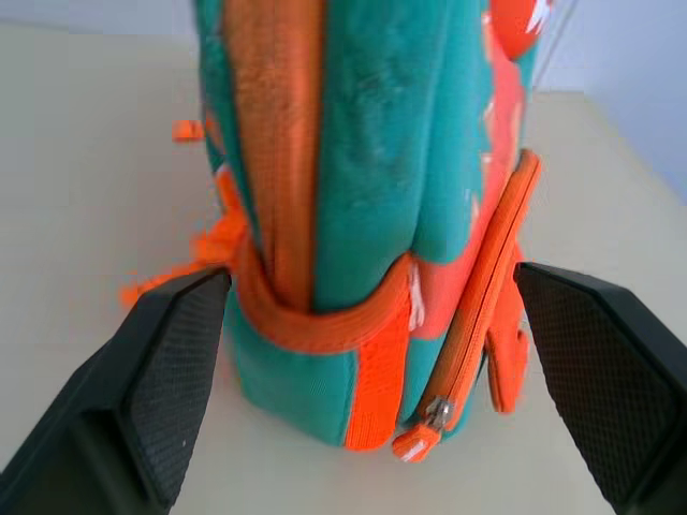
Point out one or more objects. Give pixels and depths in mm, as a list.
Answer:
- orange zipper (483, 312): 140 mm

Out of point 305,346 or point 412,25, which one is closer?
point 412,25

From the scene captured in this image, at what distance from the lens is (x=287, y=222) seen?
3.41 inches

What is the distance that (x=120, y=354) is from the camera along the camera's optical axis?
0.063 m

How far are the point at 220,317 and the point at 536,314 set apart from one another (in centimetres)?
6.9

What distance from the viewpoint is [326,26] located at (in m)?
0.068

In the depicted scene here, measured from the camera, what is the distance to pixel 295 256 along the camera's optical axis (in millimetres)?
91

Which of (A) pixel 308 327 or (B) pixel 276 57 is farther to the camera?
(A) pixel 308 327

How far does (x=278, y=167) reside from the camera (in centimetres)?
8.0

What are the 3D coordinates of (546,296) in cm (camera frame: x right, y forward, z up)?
(4.3, 8.7, -0.8)

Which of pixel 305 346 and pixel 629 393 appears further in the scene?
pixel 305 346

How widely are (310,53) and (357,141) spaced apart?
1.6 centimetres

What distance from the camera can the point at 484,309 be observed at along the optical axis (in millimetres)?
139

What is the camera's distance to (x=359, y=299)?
9.8cm

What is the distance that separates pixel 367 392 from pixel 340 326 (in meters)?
0.037

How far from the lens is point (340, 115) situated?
7.4cm

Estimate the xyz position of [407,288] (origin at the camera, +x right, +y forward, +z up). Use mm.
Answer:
(17, 101, -7)
